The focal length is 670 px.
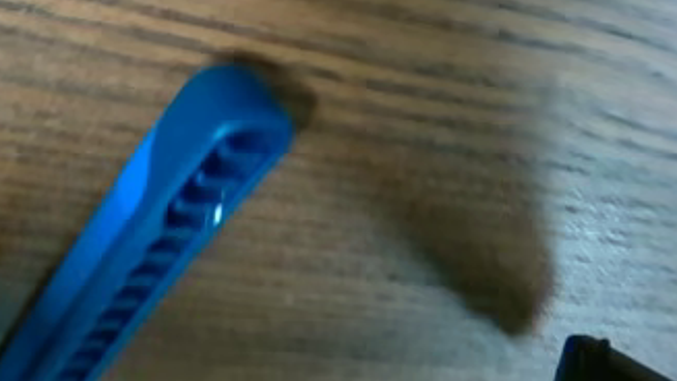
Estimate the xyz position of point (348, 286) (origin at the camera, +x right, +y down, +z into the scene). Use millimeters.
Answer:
(1, 13, 97)

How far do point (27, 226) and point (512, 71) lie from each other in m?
0.062

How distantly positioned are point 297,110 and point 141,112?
18 millimetres

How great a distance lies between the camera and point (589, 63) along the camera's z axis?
80 mm

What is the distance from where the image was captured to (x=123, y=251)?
0.072 m

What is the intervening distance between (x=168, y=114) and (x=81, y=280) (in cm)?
2.4

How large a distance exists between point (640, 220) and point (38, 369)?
81 mm

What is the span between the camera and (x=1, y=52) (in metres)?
0.067

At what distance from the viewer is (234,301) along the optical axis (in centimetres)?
9.5

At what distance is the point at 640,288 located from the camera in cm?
10.5

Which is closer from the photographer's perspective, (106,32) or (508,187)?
(106,32)

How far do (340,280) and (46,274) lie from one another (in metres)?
0.040

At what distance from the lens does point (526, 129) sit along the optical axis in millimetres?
84

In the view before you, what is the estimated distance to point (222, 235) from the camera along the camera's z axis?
87 mm

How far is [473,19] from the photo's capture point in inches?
2.91

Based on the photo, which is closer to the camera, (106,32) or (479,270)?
(106,32)

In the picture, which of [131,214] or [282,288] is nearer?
[131,214]

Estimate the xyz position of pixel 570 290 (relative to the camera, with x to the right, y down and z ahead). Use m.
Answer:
(0.032, 0.014, 0.103)

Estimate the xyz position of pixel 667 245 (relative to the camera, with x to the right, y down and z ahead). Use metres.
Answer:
(0.044, 0.007, 0.100)

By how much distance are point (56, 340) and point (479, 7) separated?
0.063 meters

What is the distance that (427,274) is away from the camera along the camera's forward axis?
0.097 metres
